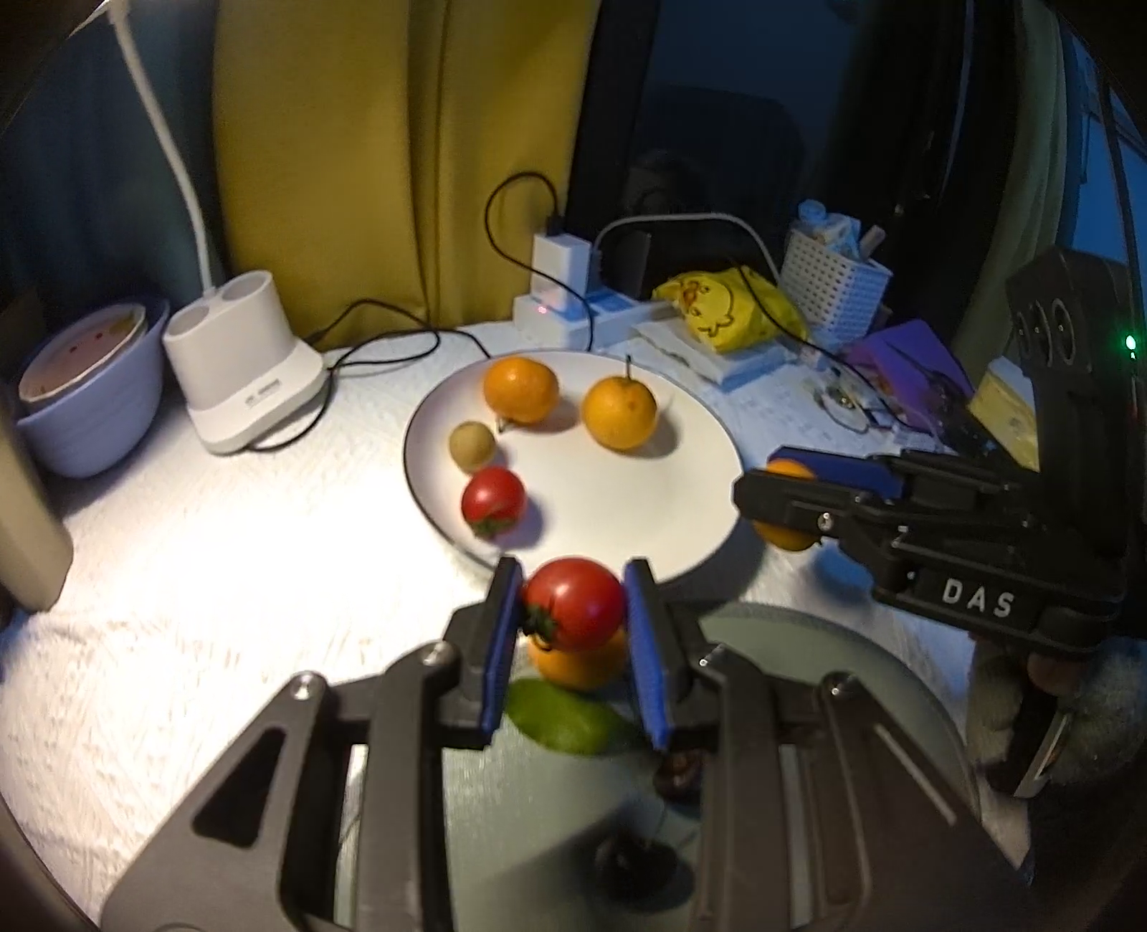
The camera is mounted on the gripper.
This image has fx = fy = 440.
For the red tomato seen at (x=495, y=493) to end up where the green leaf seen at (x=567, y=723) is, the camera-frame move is 0.03 m to the right, 0.08 m down and 0.05 m back.
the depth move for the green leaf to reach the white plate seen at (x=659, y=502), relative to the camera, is farther
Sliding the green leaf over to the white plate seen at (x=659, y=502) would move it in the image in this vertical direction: up.
